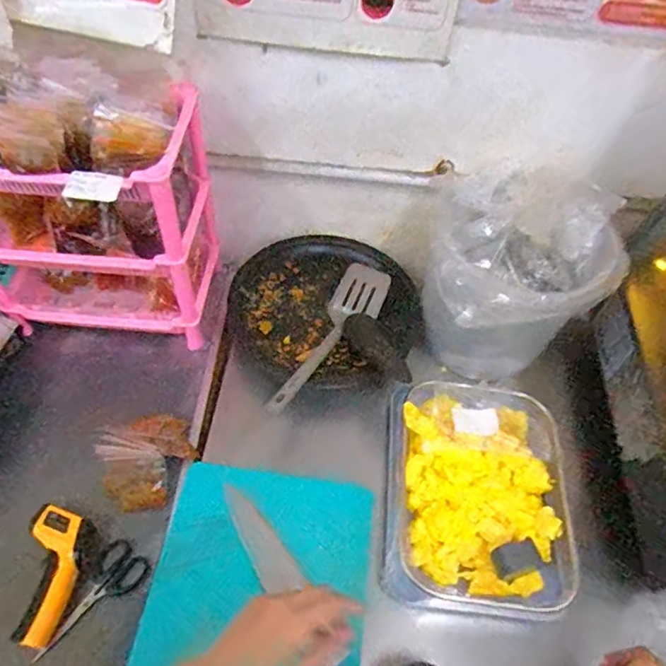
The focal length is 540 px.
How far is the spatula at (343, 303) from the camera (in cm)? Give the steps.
Edge pixels: (367, 265), (280, 412)
Physical span ~ 24.4 cm
Span in pixels = sqrt((367 - 280)**2 + (412 - 265)**2) = 171 px
Distance from the camera = focal length * physical span / span in pixels = 540 * 24.4 / 171 = 77.1 cm
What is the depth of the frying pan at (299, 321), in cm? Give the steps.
Edge pixels: (226, 312), (422, 312)
Physical span ~ 30.1 cm
Span in pixels = 422 - 226 = 196 px
Distance from the camera = focal length * physical span / span in pixels = 540 * 30.1 / 196 = 82.9 cm
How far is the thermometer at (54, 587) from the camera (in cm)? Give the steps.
Edge pixels: (61, 506), (34, 650)
Physical span ~ 16.8 cm
Span in pixels = sqrt((61 - 34)**2 + (650 - 506)**2) = 147 px
Distance from the camera = focal length * physical span / span in pixels = 540 * 16.8 / 147 = 61.7 cm
